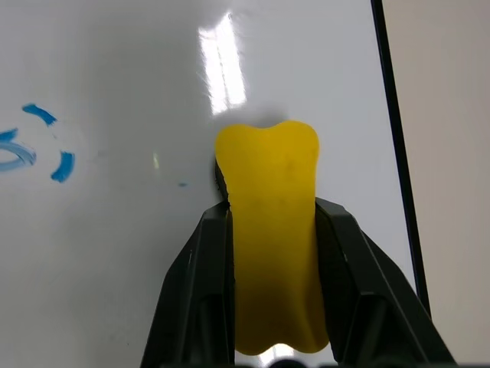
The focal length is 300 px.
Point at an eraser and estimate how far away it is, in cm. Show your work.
Pixel: (270, 230)
Edges: (266, 128), (277, 344)
Size in pixels = √((277 - 266)² + (344 - 128)²) = 216 px
True size ≈ 6.1 cm
Distance from the camera = focal length × true size / size in pixels = 300 × 6.1 / 216 = 8.5 cm
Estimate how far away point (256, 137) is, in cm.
9.0
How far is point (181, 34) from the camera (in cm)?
10.0
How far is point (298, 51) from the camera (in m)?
0.11
